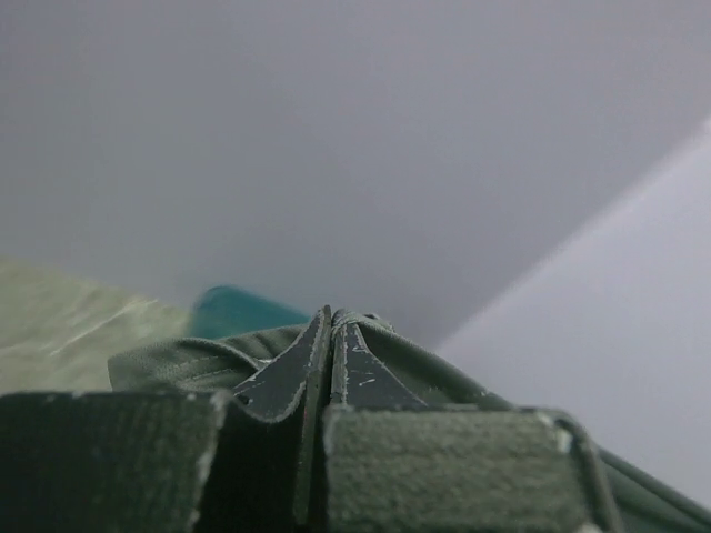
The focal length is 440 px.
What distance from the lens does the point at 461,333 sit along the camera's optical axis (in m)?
1.087

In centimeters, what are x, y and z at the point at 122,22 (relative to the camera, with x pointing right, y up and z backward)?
(-26.6, 28.3, -49.4)

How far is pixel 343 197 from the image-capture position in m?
0.732

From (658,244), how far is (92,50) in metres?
0.951

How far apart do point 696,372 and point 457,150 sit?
0.534m

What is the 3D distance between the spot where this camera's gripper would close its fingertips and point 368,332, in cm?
1.6

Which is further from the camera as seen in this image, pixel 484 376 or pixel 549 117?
pixel 484 376

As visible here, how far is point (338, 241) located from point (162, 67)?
0.392 m

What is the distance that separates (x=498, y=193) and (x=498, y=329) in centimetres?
36.0

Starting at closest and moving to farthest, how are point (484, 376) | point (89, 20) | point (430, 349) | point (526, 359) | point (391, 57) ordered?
point (89, 20), point (391, 57), point (526, 359), point (484, 376), point (430, 349)

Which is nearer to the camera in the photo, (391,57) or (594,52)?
(391,57)

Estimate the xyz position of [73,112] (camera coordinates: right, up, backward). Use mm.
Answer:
(-358, 200, -550)

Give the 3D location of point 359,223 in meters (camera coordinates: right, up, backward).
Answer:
(0.010, 0.081, -0.779)

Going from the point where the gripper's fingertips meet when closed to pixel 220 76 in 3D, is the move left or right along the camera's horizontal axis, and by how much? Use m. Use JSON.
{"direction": "left", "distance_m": 0.165}

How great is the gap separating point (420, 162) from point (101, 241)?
530mm

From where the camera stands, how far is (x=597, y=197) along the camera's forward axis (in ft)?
2.818

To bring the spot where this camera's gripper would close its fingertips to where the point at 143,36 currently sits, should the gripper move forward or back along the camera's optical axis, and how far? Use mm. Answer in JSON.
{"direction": "forward", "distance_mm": 357}

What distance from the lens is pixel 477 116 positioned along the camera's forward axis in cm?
67.3

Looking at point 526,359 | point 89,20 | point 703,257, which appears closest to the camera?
point 89,20

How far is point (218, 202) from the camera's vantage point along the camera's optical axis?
2.260 feet

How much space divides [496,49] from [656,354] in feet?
1.918

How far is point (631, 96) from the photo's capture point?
2.308ft

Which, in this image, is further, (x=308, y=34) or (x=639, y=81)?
(x=639, y=81)

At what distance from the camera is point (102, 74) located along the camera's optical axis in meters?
0.527

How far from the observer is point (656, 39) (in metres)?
0.642

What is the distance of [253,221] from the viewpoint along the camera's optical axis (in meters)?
0.728

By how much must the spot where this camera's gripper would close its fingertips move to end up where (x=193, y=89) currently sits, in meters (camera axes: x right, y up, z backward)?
(-0.202, 0.251, -0.411)
